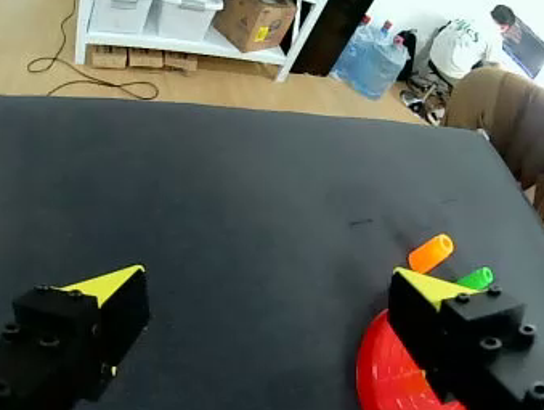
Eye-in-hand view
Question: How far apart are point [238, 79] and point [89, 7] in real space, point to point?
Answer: 33.9 inches

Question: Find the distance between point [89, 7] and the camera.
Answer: 42.5 inches

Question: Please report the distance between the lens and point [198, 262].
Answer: 11.5 inches

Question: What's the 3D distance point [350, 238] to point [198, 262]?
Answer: 7.1 inches

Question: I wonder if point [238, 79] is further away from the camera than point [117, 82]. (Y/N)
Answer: Y

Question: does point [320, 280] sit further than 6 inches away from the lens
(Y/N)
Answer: Y

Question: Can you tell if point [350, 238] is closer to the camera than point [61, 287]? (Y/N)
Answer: N

